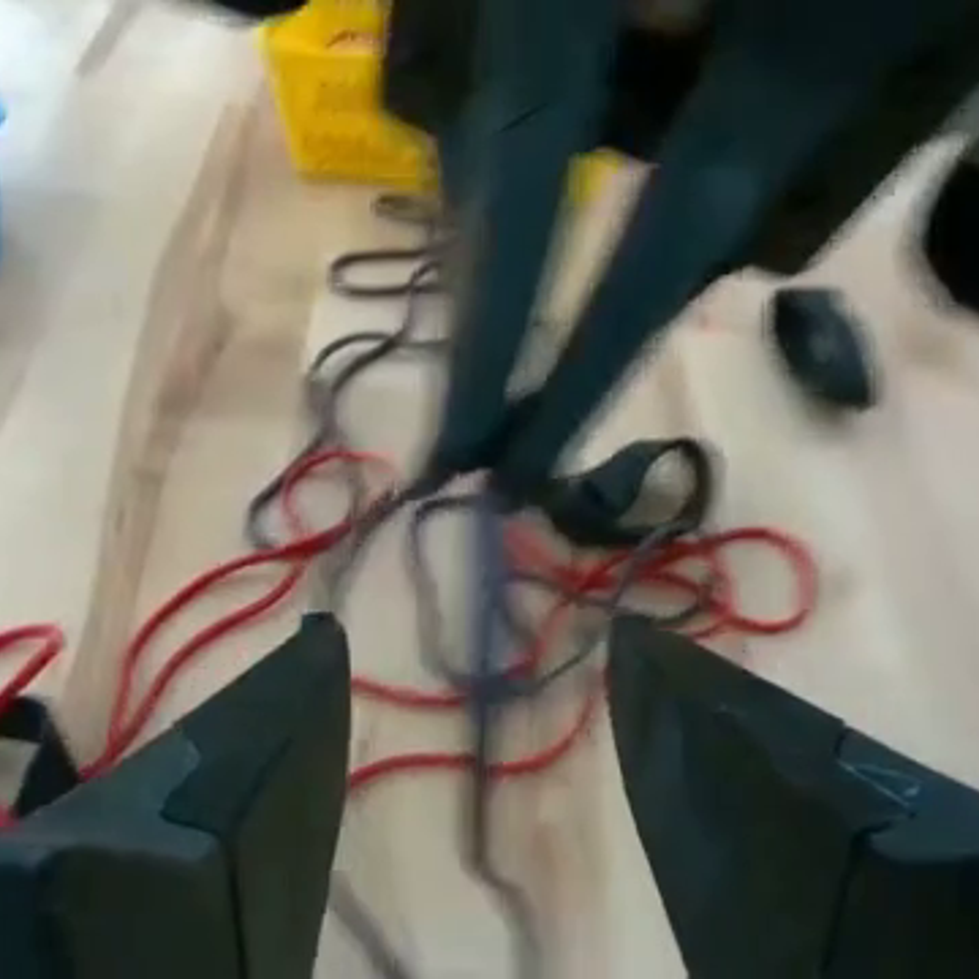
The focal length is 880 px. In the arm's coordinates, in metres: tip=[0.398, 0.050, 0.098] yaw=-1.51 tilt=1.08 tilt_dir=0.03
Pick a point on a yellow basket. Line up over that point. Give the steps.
Yellow basket: pixel (349, 145)
Spot straight below the gripper: (483, 651)
Gap right in the image ≈ -0.029 m
Gap up in the image ≈ 0.283 m
Image right, in the arm's axes = (cos(yaw), sin(yaw)) = (cos(-1.51), sin(-1.51)) = (0.061, -0.998)
Image up, in the arm's axes = (-sin(yaw), cos(yaw)) = (0.998, 0.061)
Move = gap right × image right + gap up × image up = -0.029 × (0.061, -0.998) + 0.283 × (0.998, 0.061) = (0.281, 0.046) m
New position = tip + move = (0.398, 0.050) + (0.281, 0.046) = (0.679, 0.096) m
Length of the move = √(0.281² + 0.046²) = 0.285 m
Lined up before moving (within 0.02 m)? 0.285 ≥ 0.02, so no
